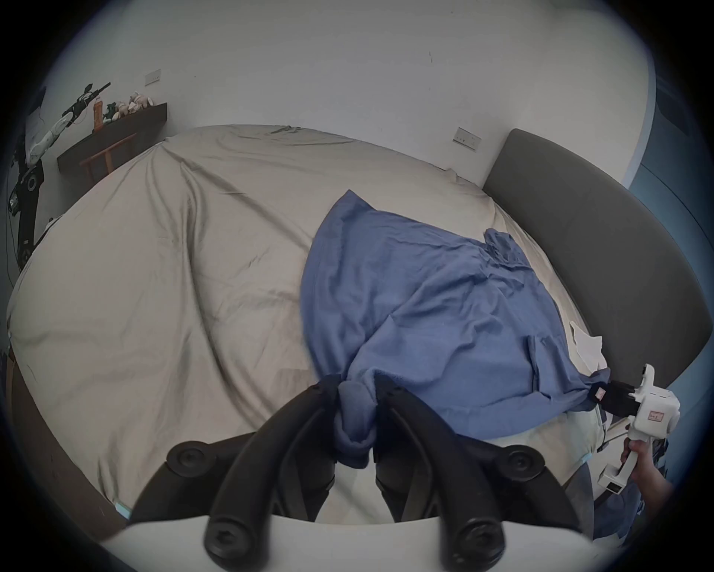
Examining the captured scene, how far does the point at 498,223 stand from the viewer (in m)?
0.711

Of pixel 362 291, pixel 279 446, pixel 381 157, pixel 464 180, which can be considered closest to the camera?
pixel 279 446

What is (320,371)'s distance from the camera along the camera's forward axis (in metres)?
0.208

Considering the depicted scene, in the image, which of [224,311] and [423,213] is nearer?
[224,311]

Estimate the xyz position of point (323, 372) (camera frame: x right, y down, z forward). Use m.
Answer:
(-0.035, 0.088, 0.206)

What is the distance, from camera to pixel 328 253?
0.331m

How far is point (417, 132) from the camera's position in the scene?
3.284 ft

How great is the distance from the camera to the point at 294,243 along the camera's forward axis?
13.08 inches

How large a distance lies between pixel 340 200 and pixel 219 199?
0.878ft

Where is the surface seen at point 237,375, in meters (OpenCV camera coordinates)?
(-0.124, 0.092, 0.183)

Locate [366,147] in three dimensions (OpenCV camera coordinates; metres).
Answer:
(0.050, -0.731, 0.954)

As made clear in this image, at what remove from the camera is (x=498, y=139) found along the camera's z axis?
3.089 feet

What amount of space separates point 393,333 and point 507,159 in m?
1.381

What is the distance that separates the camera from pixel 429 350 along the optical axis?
0.248 metres

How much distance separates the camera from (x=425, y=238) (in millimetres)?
450

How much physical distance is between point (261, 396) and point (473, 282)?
395 millimetres

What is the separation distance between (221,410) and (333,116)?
4.399ft

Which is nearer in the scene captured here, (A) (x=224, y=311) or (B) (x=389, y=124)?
(A) (x=224, y=311)

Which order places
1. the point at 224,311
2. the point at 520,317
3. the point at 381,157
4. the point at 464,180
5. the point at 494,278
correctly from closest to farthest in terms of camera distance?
1. the point at 224,311
2. the point at 520,317
3. the point at 494,278
4. the point at 381,157
5. the point at 464,180

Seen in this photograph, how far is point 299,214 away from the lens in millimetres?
392

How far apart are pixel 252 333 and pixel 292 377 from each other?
6.8 cm

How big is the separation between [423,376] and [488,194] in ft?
4.580

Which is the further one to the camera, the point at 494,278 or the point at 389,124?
the point at 389,124
